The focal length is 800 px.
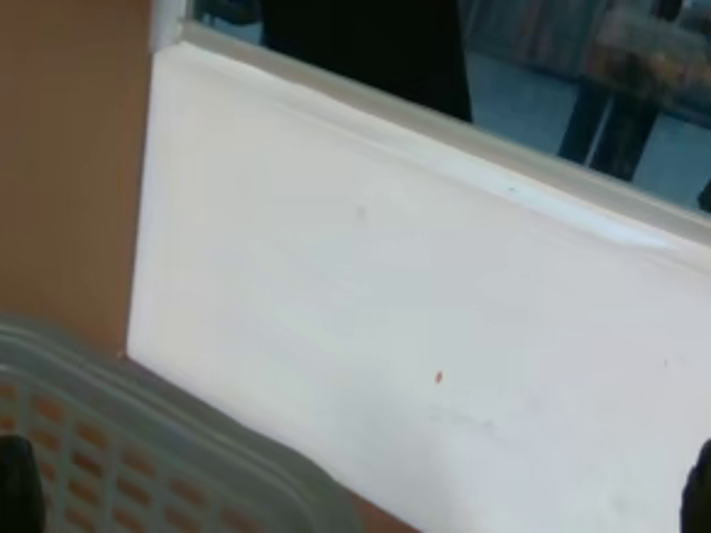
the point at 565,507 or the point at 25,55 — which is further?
the point at 565,507

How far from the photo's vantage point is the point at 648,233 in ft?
1.888

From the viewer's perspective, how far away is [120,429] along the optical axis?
459 mm

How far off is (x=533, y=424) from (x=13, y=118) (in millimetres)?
490

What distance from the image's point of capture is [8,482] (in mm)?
92

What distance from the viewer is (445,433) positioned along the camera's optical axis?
72.8 centimetres

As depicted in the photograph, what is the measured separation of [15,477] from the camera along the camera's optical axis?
94 millimetres

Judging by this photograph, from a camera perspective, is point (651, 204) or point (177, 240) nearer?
point (651, 204)

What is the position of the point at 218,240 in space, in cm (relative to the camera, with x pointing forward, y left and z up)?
(78.2, 13.4, 2.6)

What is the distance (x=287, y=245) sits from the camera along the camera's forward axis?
29.23 inches

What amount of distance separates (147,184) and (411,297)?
0.301 m

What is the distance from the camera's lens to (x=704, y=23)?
529 millimetres

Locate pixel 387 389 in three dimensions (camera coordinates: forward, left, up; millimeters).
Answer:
(745, -29, -112)

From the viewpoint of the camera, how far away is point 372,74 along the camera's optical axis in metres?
0.672

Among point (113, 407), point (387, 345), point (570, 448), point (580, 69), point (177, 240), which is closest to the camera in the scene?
point (113, 407)

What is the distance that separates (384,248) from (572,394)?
196 millimetres

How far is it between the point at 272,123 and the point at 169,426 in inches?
13.20

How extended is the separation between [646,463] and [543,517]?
0.113 m

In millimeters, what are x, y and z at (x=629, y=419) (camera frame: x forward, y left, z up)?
(633, -215, -119)

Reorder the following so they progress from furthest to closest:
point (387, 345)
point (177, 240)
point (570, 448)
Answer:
point (177, 240)
point (387, 345)
point (570, 448)

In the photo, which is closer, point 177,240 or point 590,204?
point 590,204

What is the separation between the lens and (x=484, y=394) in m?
0.692

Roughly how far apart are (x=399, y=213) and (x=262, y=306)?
0.190 metres
